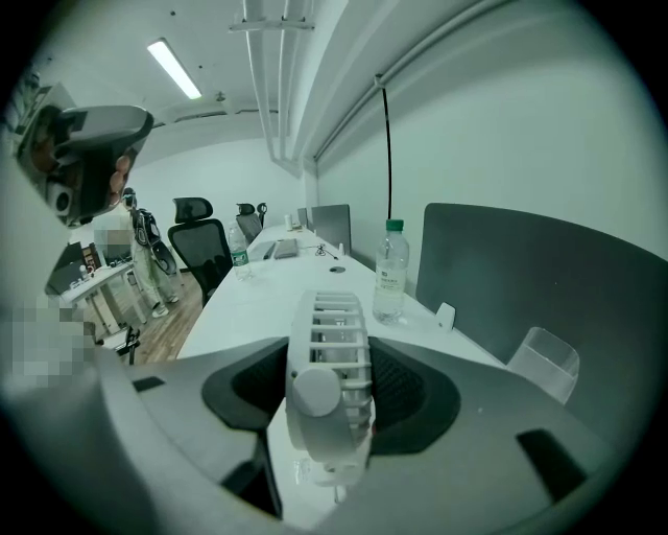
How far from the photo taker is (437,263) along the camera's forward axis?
0.953 ft

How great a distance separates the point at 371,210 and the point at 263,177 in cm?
268.6

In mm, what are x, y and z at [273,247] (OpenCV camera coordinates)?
(-411, -109, 1078)

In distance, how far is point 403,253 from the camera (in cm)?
27.6

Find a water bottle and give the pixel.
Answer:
[390,271]

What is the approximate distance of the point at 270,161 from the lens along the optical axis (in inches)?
105.80

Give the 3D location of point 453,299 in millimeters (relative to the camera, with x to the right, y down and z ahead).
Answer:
(242, 74, 264)

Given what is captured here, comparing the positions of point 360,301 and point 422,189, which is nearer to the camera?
point 360,301

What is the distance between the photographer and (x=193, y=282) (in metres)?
2.32

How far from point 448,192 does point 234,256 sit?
83.6 centimetres

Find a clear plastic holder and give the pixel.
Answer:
(544, 361)

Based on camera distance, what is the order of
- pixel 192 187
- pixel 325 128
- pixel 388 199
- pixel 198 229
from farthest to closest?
pixel 192 187, pixel 325 128, pixel 198 229, pixel 388 199

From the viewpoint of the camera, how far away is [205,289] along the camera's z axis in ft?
2.80

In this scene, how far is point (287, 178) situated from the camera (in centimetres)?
285.8

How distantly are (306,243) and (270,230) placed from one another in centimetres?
121.8

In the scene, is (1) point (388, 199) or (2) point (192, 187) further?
(2) point (192, 187)

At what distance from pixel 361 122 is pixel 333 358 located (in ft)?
4.43

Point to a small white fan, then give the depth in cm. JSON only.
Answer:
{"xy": [329, 387], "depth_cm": 6.5}

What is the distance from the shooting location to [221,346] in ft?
0.89

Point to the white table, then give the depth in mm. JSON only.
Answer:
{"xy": [239, 304], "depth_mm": 423}

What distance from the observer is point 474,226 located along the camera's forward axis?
0.20 meters
